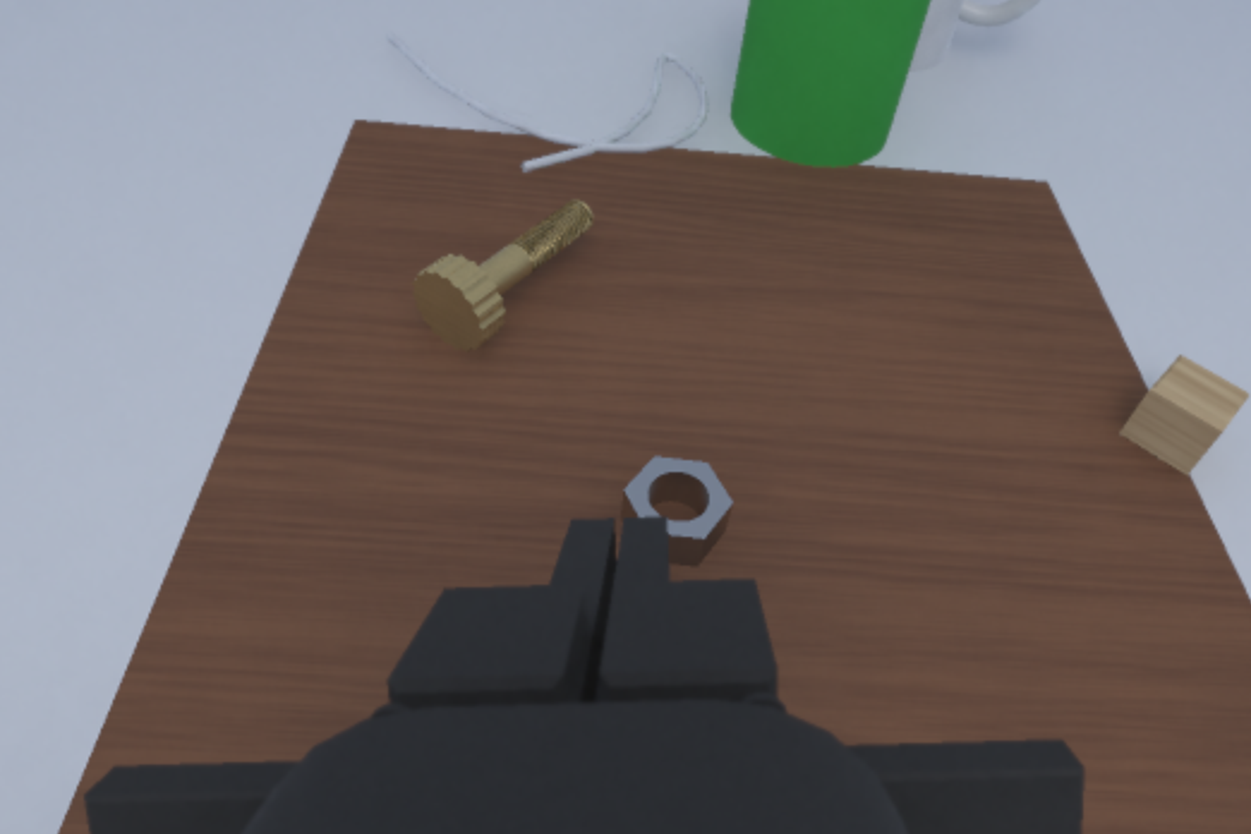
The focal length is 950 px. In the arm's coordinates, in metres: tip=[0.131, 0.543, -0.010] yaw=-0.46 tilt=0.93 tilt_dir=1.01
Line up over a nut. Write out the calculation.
Nut: at (689, 492)
Going straight down, the gripper lands at: (598, 755)
Gap right in the picture ≈ 0.022 m
Gap up in the picture ≈ 0.072 m
Picture right, in the arm's axes = (cos(yaw), sin(yaw)) = (cos(-0.46), sin(-0.46)) = (0.896, -0.444)
Picture up, in the arm's axes = (-sin(yaw), cos(yaw)) = (0.444, 0.896)
Move = gap right · picture right + gap up · picture up = 0.022 · (0.896, -0.444) + 0.072 · (0.444, 0.896) = (0.052, 0.055) m
Goal = tip + move = (0.131, 0.543) + (0.052, 0.055) = (0.183, 0.598) m
Distance to move = √(0.052² + 0.055²) = 0.076 m
Lined up before moving (within 0.02 m)? 0.076 ≥ 0.02, so no
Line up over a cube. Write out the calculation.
Cube: at (1185, 413)
Going straight down, the gripper lands at: (598, 755)
Gap right in the picture ≈ 0.173 m
Gap up in the picture ≈ 0.100 m
Picture right, in the arm's axes = (cos(yaw), sin(yaw)) = (cos(-0.46), sin(-0.46)) = (0.896, -0.444)
Picture up, in the arm's axes = (-sin(yaw), cos(yaw)) = (0.444, 0.896)
Move = gap right · picture right + gap up · picture up = 0.173 · (0.896, -0.444) + 0.100 · (0.444, 0.896) = (0.199, 0.013) m
Goal = tip + move = (0.131, 0.543) + (0.199, 0.013) = (0.330, 0.556) m
Distance to move = √(0.199² + 0.013²) = 0.199 m
Lined up before moving (within 0.02 m)? 0.199 ≥ 0.02, so no
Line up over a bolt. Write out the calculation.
Bolt: at (473, 291)
Going straight down, the gripper lands at: (598, 755)
Gap right in the picture ≈ -0.043 m
Gap up in the picture ≈ 0.129 m
Picture right, in the arm's axes = (cos(yaw), sin(yaw)) = (cos(-0.46), sin(-0.46)) = (0.896, -0.444)
Picture up, in the arm's axes = (-sin(yaw), cos(yaw)) = (0.444, 0.896)
Move = gap right · picture right + gap up · picture up = -0.043 · (0.896, -0.444) + 0.129 · (0.444, 0.896) = (0.019, 0.135) m
Goal = tip + move = (0.131, 0.543) + (0.019, 0.135) = (0.150, 0.678) m
Distance to move = √(0.019² + 0.135²) = 0.136 m
Lined up before moving (within 0.02 m)? 0.136 ≥ 0.02, so no
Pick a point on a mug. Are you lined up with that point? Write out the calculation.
Mug: at (835, 20)
Going straight down, the gripper lands at: (598, 755)
Gap right in the picture ≈ 0.077 m
Gap up in the picture ≈ 0.252 m
Picture right, in the arm's axes = (cos(yaw), sin(yaw)) = (cos(-0.46), sin(-0.46)) = (0.896, -0.444)
Picture up, in the arm's axes = (-sin(yaw), cos(yaw)) = (0.444, 0.896)
Move = gap right · picture right + gap up · picture up = 0.077 · (0.896, -0.444) + 0.252 · (0.444, 0.896) = (0.181, 0.192) m
Goal = tip + move = (0.131, 0.543) + (0.181, 0.192) = (0.312, 0.735) m
Distance to move = √(0.181² + 0.192²) = 0.264 m
Lined up (within 0.02 m)? 0.264 ≥ 0.02, so no
